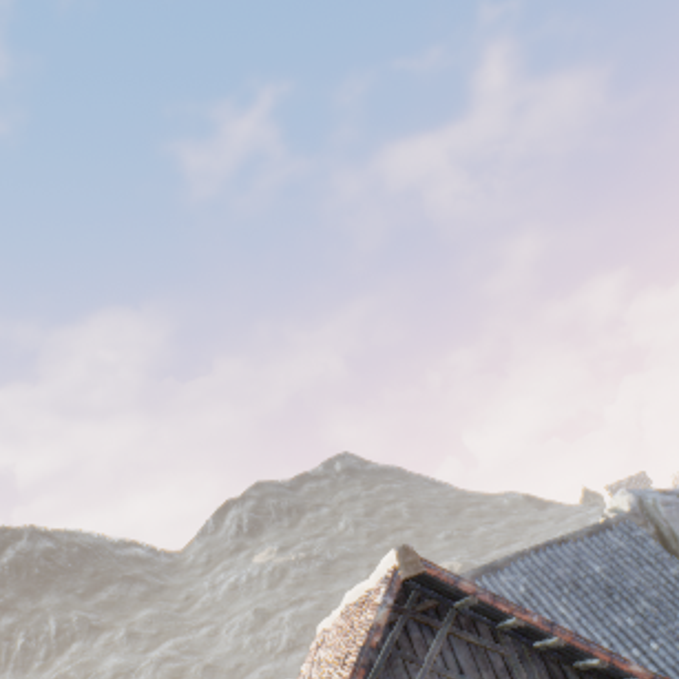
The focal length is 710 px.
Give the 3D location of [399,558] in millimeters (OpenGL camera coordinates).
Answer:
(602, -2376, -7559)

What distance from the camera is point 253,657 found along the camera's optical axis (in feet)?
231

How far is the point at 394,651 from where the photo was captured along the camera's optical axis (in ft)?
25.4

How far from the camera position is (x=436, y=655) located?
779cm

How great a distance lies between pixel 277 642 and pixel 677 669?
216ft

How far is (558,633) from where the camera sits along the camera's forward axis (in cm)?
745

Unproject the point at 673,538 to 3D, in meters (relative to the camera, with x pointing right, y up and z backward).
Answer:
(11.20, -6.88, -24.70)

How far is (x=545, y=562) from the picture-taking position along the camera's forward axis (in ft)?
50.8

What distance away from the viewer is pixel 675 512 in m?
25.1

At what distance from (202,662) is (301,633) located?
34.5 ft

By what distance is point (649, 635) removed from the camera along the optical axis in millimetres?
13568

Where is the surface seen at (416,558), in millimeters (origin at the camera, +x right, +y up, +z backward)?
(793, -2381, -7588)

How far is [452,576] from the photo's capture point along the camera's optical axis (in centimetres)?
757

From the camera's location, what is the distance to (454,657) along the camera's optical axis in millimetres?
7814
